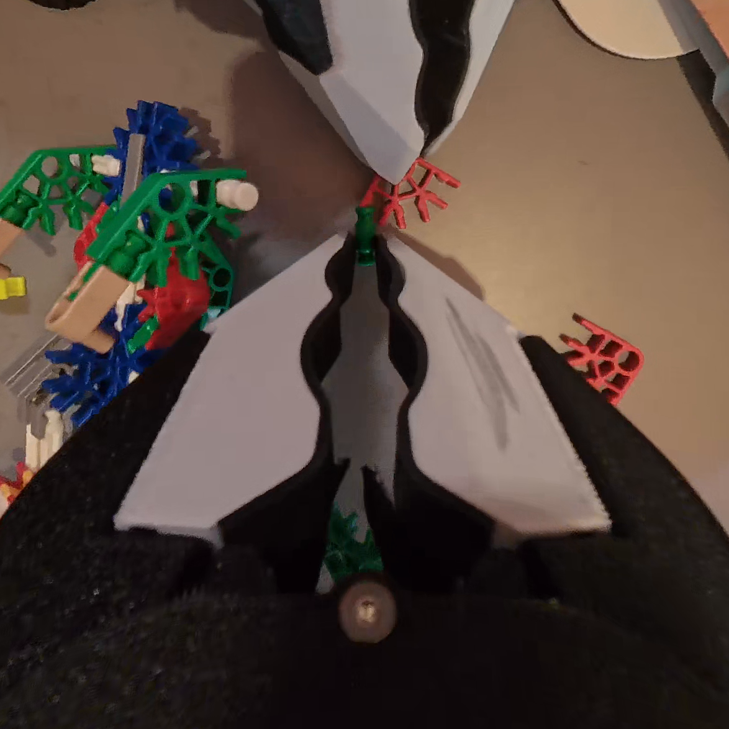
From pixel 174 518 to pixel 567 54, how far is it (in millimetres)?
155

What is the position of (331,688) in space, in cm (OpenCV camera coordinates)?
(-0.3, 2.9, 5.1)

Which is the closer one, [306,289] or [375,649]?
[375,649]

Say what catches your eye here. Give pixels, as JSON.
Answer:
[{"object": "small green rod", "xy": [364, 228]}]

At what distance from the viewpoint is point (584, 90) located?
13.8 centimetres

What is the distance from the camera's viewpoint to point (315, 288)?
107 millimetres

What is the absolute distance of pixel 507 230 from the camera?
0.498ft

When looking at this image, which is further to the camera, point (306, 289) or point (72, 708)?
point (306, 289)

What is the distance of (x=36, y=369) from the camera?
155mm

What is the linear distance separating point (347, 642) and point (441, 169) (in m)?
0.131

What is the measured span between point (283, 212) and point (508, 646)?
0.134 meters

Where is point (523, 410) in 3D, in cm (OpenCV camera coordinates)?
(2.5, 0.6, 8.2)

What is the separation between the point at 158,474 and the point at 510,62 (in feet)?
0.471

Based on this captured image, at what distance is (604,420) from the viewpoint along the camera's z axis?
0.263 feet

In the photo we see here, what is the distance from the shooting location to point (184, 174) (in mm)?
102

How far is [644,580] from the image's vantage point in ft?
0.205

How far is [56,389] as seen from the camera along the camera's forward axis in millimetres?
132
